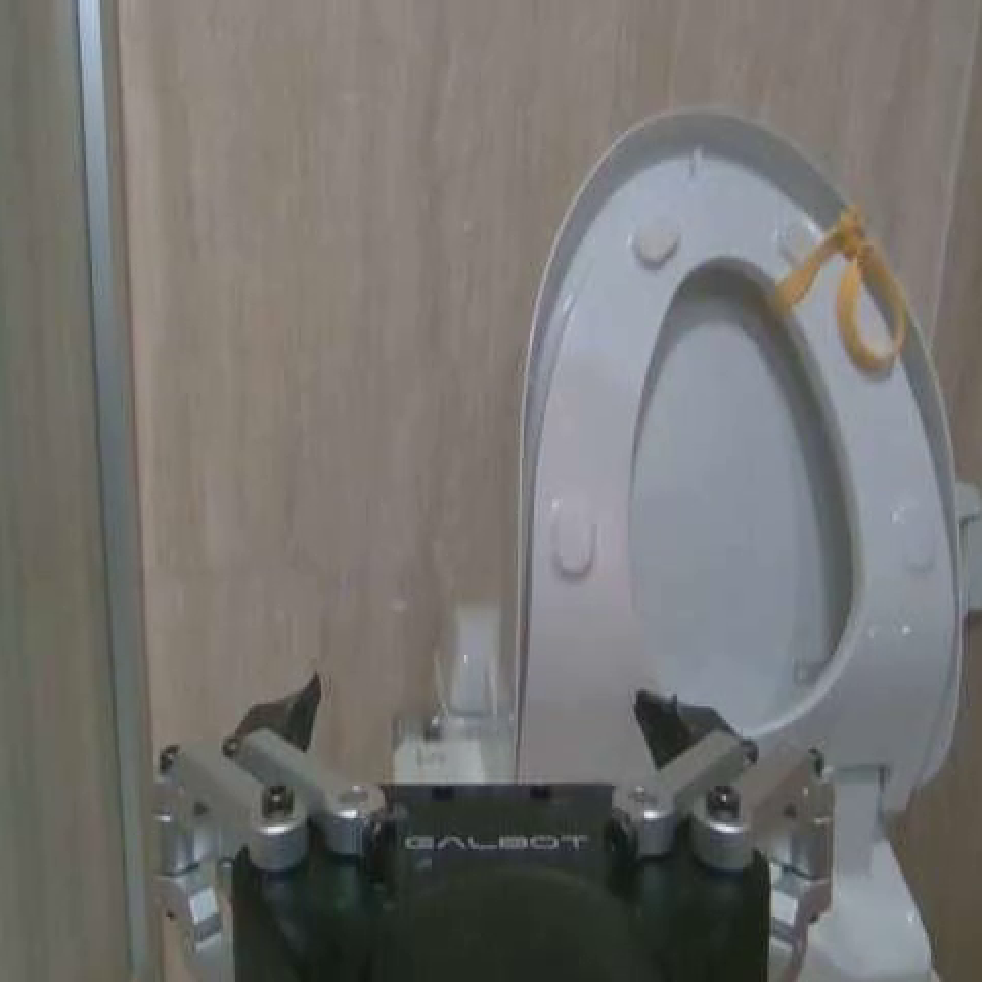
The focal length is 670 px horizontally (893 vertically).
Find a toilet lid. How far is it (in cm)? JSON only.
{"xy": [741, 522], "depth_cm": 61.3}
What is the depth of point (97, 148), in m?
0.686
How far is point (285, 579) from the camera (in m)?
0.787
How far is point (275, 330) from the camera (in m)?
0.772
